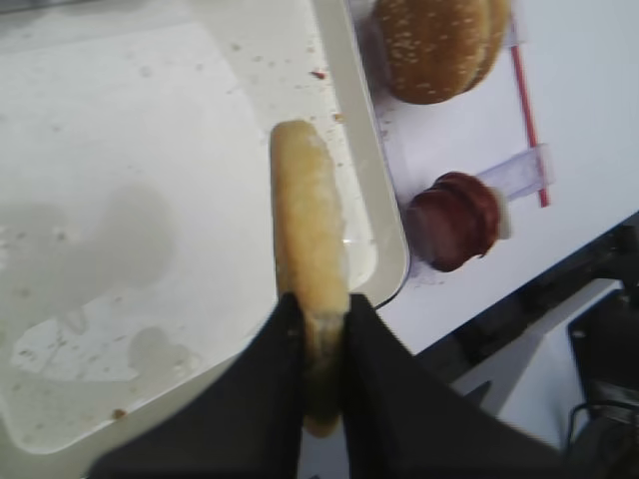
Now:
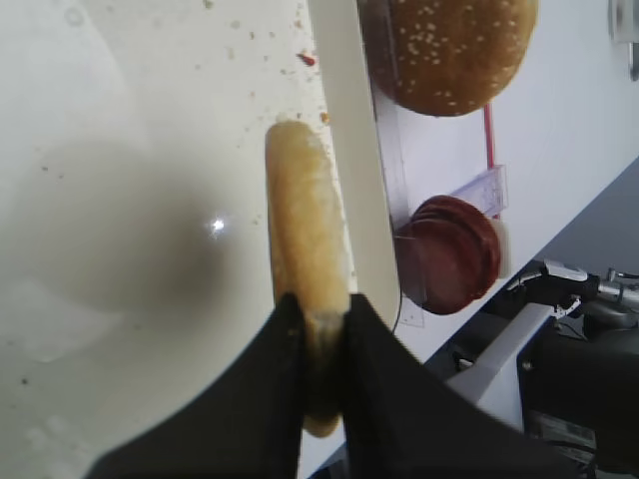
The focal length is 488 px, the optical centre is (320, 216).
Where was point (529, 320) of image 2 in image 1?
[590, 294]
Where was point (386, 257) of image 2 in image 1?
[397, 223]
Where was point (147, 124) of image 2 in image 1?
[195, 131]
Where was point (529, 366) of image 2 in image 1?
[581, 335]
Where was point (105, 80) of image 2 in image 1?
[167, 105]
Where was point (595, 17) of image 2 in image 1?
out of view
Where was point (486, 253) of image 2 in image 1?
[481, 216]
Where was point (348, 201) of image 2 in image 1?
[364, 180]
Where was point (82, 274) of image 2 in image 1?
[158, 228]
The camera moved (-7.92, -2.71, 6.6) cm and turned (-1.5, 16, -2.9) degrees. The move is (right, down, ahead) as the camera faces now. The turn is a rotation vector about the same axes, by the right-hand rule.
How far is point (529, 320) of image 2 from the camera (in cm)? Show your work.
In image 1: (590, 294)
Lens distortion: small
Without the rotation = (590, 294) rotated by (1.5, -16, 2.9) degrees = (428, 283)
Shift in x = 428 - 529 = -101 px
Pixels from centre = 428 - 320 = 108 px
Depth = (focal length × move right - pixels from centre × move ahead) / shift = (488 × (-7.92) - 108 × 6.6) / (-101) = (-3864.96 - 712.8) / (-101) = -4577.76 / (-101) = 45.3 cm
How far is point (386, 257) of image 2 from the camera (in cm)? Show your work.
In image 1: (397, 223)
Lens distortion: small
Without the rotation = (397, 223) rotated by (1.5, -16, 2.9) degrees = (260, 211)
Shift in x = 260 - 386 = -126 px
Pixels from centre = 260 - 320 = -60 px
Depth = (focal length × move right - pixels from centre × move ahead) / shift = (488 × (-7.92) - (-60) × 6.6) / (-126) = (-3864.96 - (-396)) / (-126) = -3468.96 / (-126) = 27.5 cm
